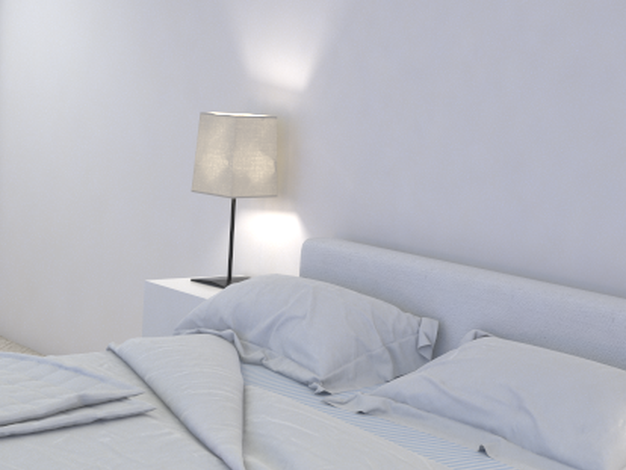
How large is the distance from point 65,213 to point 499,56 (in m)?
2.60

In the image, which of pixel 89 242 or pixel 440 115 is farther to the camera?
pixel 89 242

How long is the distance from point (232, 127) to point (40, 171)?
73.6 inches

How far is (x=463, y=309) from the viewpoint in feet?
12.2

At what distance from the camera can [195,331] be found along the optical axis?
4021mm

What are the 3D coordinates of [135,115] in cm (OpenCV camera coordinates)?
(-72, -48, 535)

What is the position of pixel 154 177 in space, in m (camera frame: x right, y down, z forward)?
(-0.62, -0.23, 5.25)

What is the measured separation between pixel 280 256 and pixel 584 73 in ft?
4.69

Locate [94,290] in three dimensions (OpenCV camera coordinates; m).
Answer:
(-0.93, 0.24, 5.65)

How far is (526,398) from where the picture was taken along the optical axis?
10.2 feet

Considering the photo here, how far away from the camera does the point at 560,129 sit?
3661mm

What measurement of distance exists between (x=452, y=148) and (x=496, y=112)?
20 centimetres

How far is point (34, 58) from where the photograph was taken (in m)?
6.01

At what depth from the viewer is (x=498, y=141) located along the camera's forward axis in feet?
12.6

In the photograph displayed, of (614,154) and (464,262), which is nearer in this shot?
(614,154)

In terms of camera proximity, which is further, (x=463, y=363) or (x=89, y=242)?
(x=89, y=242)

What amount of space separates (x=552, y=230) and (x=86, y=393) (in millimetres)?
1388

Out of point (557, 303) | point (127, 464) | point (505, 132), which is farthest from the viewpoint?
point (505, 132)

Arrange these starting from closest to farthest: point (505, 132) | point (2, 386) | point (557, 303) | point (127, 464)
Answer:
point (127, 464) → point (2, 386) → point (557, 303) → point (505, 132)

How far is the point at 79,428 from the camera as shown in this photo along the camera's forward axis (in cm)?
293

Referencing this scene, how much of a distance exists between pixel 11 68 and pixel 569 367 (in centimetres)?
381

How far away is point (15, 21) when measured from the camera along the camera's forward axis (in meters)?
6.14

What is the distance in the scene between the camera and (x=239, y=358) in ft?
12.7
